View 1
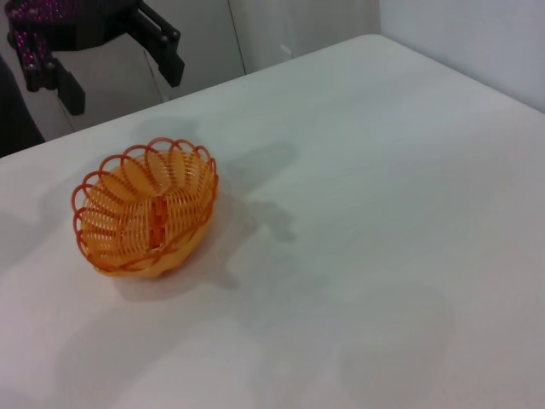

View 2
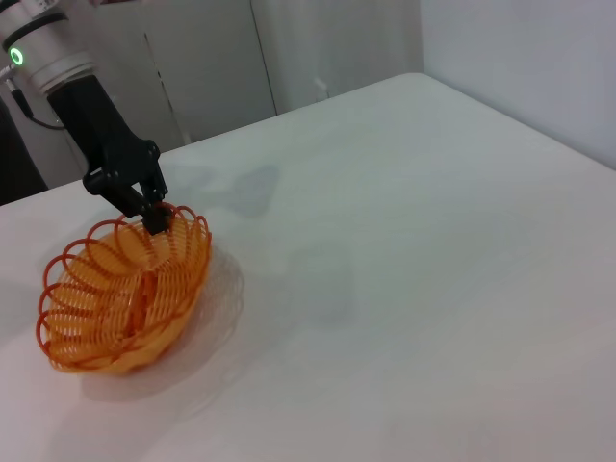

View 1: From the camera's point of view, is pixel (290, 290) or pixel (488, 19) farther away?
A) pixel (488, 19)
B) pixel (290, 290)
A) pixel (488, 19)
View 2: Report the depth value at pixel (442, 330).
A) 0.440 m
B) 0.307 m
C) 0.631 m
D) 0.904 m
A) 0.440 m
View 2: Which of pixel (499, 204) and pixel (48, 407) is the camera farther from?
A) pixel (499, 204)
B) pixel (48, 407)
A) pixel (499, 204)
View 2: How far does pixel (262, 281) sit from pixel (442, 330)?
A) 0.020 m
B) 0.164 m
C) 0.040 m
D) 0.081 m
B) 0.164 m
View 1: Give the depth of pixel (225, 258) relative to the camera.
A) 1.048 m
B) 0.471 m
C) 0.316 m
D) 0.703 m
B) 0.471 m
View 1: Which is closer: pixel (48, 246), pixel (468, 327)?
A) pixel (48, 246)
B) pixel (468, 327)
B) pixel (468, 327)
